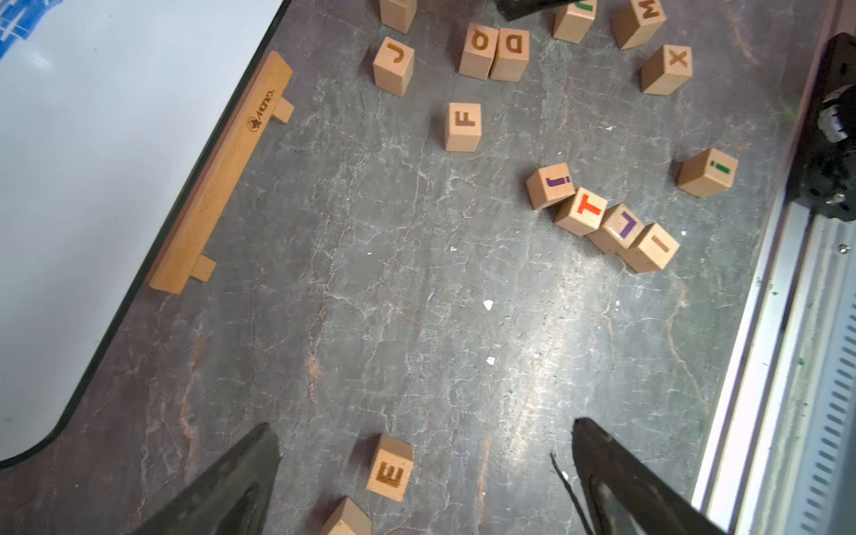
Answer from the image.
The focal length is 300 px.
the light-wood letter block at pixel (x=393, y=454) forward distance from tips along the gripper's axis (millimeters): 86
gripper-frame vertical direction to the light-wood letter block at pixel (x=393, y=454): down
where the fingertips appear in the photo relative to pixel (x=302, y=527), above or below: above
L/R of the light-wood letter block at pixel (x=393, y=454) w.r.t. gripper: left
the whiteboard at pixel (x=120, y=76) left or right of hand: left
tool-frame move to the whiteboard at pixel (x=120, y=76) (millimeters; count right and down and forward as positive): -184, -102, 147
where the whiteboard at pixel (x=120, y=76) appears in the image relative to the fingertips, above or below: above
